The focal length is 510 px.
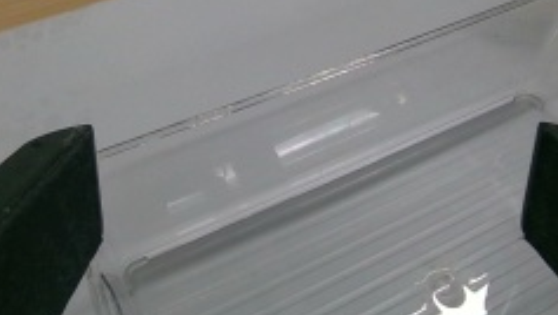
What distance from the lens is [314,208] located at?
0.260 m

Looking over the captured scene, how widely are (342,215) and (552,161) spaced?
16.9 centimetres

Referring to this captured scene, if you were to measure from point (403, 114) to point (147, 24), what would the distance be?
0.630 ft

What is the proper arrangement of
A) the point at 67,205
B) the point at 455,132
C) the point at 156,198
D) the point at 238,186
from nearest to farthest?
1. the point at 67,205
2. the point at 156,198
3. the point at 238,186
4. the point at 455,132

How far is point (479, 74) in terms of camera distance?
0.288 meters

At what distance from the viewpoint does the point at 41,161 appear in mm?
79

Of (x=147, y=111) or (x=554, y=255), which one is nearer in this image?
(x=554, y=255)

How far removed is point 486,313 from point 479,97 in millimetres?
132

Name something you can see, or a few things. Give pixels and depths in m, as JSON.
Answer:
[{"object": "tray", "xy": [323, 226], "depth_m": 0.254}]

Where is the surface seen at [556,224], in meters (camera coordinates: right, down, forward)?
(0.048, 0.011, 0.092)

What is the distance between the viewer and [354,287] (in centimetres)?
23.4

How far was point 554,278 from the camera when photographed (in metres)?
0.236

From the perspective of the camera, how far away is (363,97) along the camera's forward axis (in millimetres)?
276

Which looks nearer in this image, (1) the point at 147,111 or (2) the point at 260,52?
(1) the point at 147,111

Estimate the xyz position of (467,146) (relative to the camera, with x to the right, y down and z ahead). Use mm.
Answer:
(102, -6, 284)

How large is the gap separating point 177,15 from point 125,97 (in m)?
0.088

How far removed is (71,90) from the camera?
31.7 cm

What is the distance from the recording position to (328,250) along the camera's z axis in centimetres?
24.5
